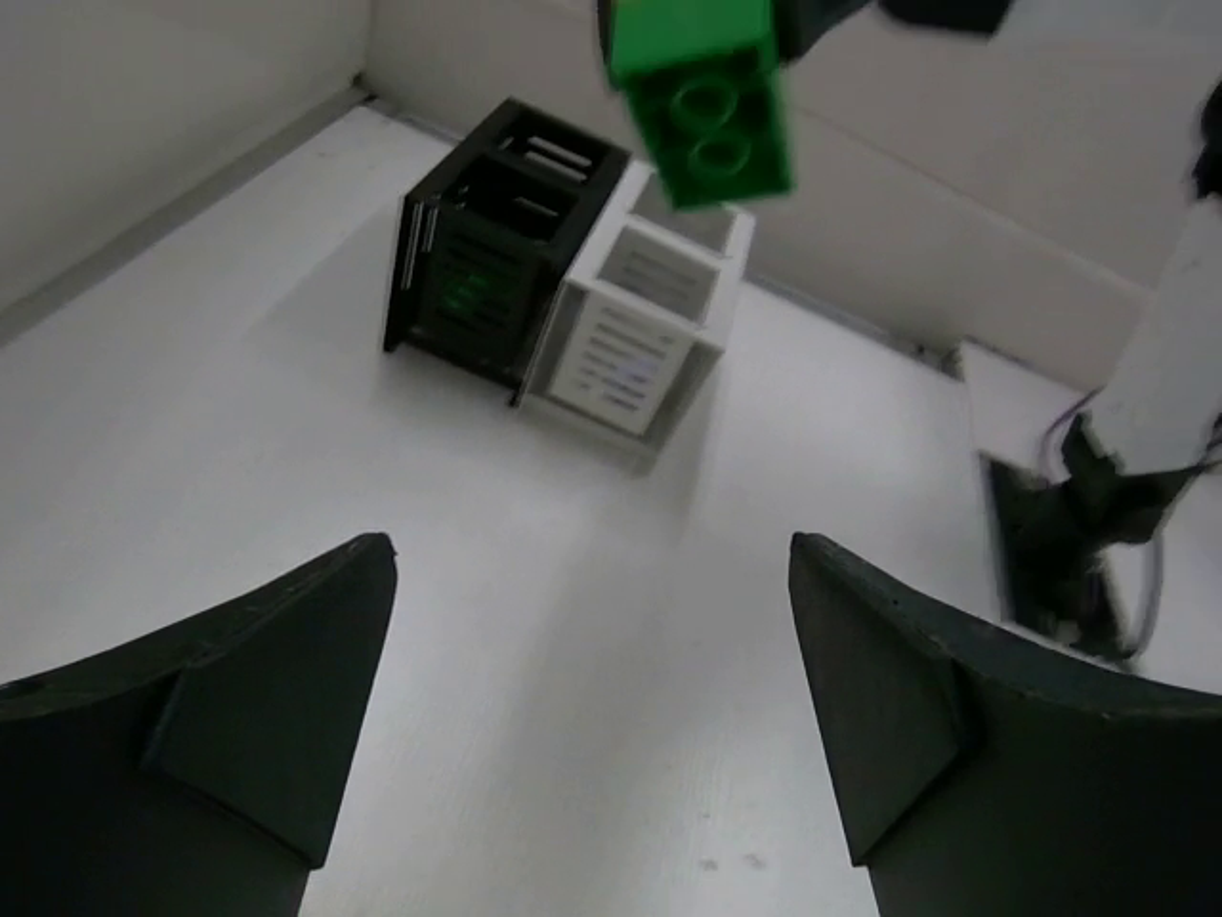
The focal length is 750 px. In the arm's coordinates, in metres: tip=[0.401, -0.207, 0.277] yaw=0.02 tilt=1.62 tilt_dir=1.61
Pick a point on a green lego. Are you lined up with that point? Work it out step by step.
Green lego: at (694, 65)
Spot straight below the gripper: (424, 878)
Offset right in the picture ≈ 0.003 m
Offset up in the picture ≈ 0.077 m
Picture right, in the arm's axes = (cos(yaw), sin(yaw)) = (cos(0.02), sin(0.02)) = (1.000, 0.020)
Picture up, in the arm's axes = (-sin(yaw), cos(yaw)) = (-0.020, 1.000)
Move = offset right × picture right + offset up × picture up = 0.003 × (1.000, 0.020) + 0.077 × (-0.020, 1.000) = (0.001, 0.077) m
New position = tip + move = (0.401, -0.207) + (0.001, 0.077) = (0.402, -0.130) m
Length of the move = √(0.001² + 0.077²) = 0.077 m
Lined up (within 0.02 m)? 0.077 ≥ 0.02, so no
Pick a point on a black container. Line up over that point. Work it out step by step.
Black container: at (489, 239)
Spot straight below the gripper: (424, 878)
Offset right in the picture ≈ -0.029 m (measured in the arm's xy plane; from this camera angle, the point appears right of the landing spot)
Offset up in the picture ≈ 0.333 m
Picture right, in the arm's axes = (cos(yaw), sin(yaw)) = (cos(0.02), sin(0.02)) = (1.000, 0.020)
Picture up, in the arm's axes = (-sin(yaw), cos(yaw)) = (-0.020, 1.000)
Move = offset right × picture right + offset up × picture up = -0.029 × (1.000, 0.020) + 0.333 × (-0.020, 1.000) = (-0.036, 0.332) m
New position = tip + move = (0.401, -0.207) + (-0.036, 0.332) = (0.365, 0.125) m
Length of the move = √((-0.036)² + 0.332²) = 0.334 m
Lined up to begin with (within 0.02 m)? 0.334 ≥ 0.02, so no
